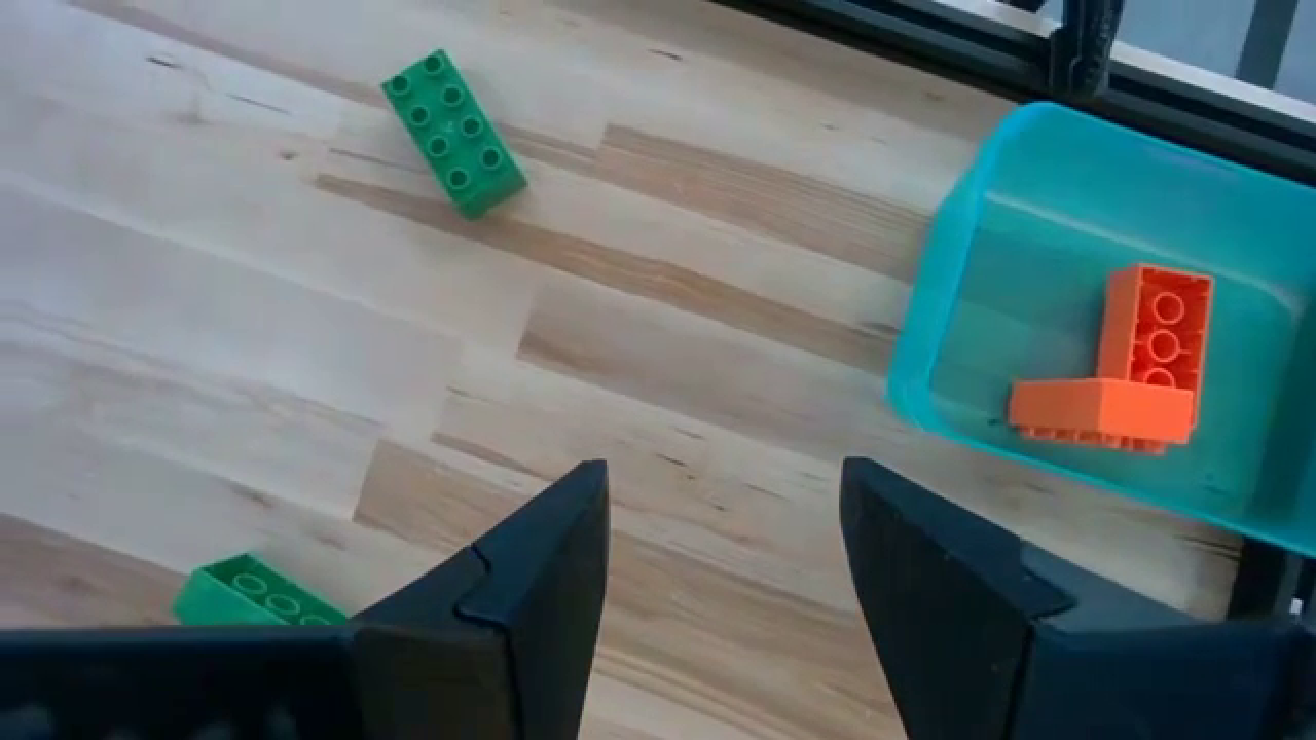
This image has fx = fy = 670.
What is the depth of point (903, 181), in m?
0.30
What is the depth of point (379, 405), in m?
0.29
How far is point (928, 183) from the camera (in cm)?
30.4
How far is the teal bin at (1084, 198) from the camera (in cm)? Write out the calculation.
True size ~ 14.1 cm
Edges: (1094, 481), (1200, 152)
Size in the image = sqrt((1200 - 1094)**2 + (481 - 152)**2) = 346 px
Depth = focal length * true size / size in the image = 670 * 14.1 / 346 = 27.3 cm
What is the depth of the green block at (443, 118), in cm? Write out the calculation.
True size ~ 6.8 cm
Edges: (410, 66), (497, 203)
Size in the image = sqrt((497 - 410)**2 + (203 - 66)**2) = 162 px
Depth = focal length * true size / size in the image = 670 * 6.8 / 162 = 28.1 cm
